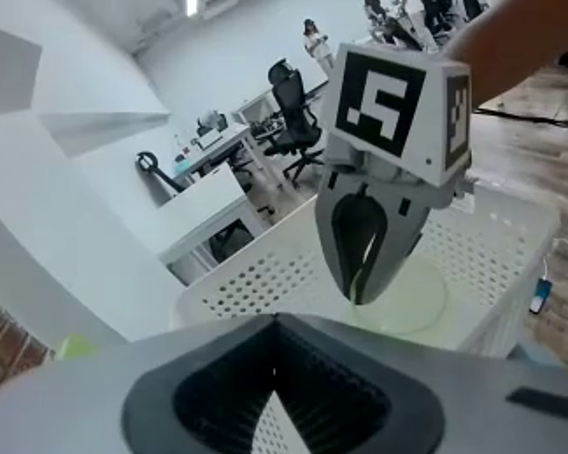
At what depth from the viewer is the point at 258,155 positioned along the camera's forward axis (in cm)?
279.8

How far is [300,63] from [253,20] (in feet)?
3.700

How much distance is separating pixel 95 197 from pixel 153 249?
0.401 meters

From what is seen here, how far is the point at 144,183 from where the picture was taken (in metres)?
1.691

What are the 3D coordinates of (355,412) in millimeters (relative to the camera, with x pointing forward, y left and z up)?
(74, -22, -59)

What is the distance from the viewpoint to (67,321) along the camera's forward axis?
477 millimetres

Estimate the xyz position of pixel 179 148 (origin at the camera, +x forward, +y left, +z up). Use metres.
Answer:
(3.029, 1.301, 0.963)

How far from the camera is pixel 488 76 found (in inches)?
5.80

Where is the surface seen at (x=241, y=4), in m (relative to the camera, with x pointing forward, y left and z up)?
(3.487, 0.718, 3.748)

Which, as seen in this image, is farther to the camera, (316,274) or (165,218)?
(165,218)

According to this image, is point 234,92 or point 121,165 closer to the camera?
point 121,165

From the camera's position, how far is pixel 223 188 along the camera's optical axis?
128.3cm

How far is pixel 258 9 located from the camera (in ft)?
11.678

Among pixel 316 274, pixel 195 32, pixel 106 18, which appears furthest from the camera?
pixel 195 32

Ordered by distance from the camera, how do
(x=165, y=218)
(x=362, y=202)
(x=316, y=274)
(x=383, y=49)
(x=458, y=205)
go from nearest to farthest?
(x=383, y=49) → (x=362, y=202) → (x=458, y=205) → (x=316, y=274) → (x=165, y=218)

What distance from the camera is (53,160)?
593 millimetres

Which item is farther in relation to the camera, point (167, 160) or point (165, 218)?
point (167, 160)

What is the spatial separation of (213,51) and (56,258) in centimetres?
444.2

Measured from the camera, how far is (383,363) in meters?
0.076

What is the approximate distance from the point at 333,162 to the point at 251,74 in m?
4.537

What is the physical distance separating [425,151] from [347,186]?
80mm

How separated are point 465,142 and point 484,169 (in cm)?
172.7

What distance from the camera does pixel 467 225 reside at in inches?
9.61
